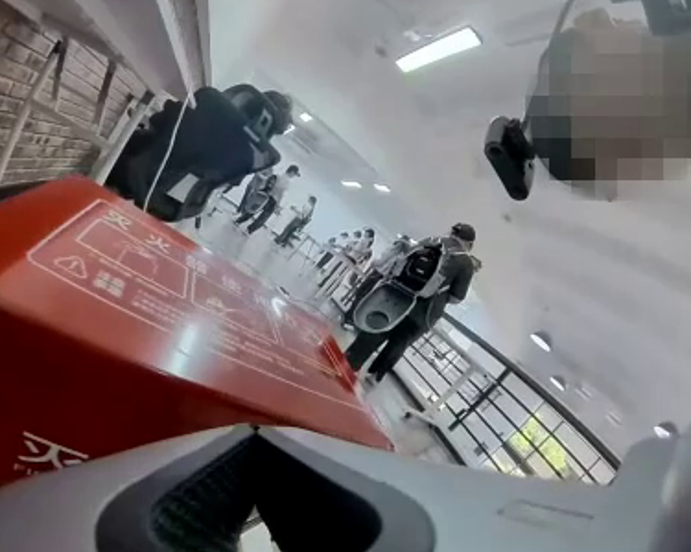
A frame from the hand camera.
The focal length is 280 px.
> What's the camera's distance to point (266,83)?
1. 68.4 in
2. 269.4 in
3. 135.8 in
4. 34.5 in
3
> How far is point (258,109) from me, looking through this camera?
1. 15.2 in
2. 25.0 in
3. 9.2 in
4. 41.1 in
4
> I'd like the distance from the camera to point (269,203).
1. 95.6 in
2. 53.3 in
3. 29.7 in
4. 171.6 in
4
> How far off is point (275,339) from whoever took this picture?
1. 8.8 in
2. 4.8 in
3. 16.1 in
1
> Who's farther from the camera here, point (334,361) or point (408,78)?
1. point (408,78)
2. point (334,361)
1
